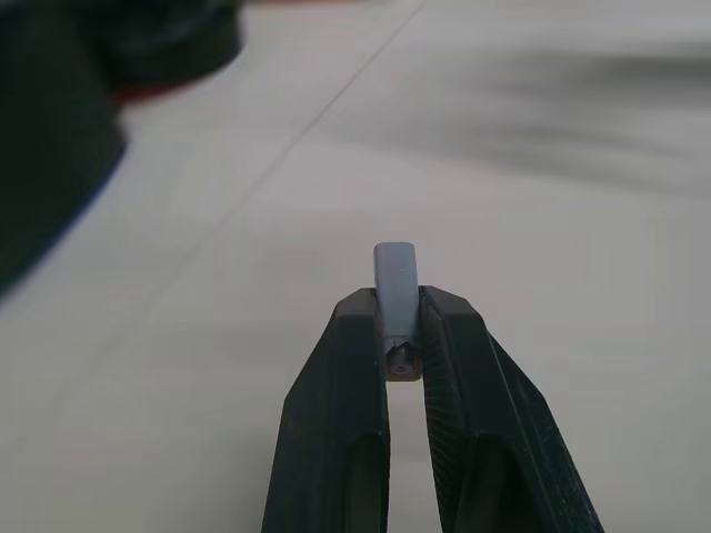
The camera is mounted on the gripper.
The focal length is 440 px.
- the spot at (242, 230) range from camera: 0.235 meters
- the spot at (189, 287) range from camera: 0.210 meters
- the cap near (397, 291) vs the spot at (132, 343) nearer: The cap near (397, 291)
